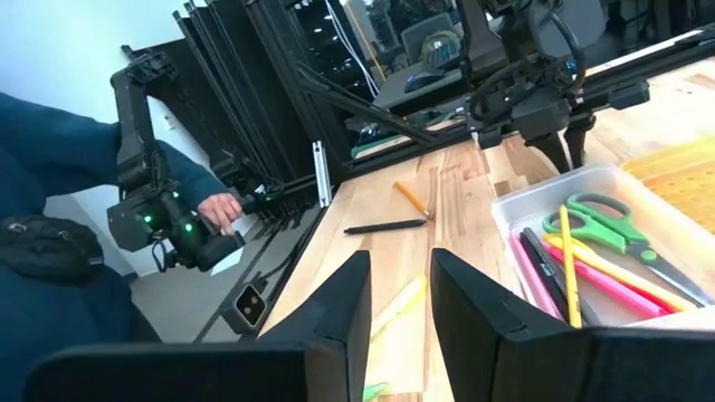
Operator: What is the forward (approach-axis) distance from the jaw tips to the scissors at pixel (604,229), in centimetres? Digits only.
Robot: 21.2
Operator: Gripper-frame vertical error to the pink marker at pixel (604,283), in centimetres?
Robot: down: 10.7
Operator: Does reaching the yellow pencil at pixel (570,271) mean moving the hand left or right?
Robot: right
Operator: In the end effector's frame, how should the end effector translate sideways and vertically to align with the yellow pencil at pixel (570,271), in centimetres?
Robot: right: 16.4; down: 10.8
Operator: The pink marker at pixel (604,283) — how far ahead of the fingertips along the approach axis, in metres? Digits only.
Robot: 0.152
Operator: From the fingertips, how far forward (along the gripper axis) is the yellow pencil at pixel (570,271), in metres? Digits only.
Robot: 0.171
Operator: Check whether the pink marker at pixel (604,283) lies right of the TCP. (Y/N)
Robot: Y.
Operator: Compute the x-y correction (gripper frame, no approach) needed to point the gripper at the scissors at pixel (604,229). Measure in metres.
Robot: right: 0.214; down: 0.088
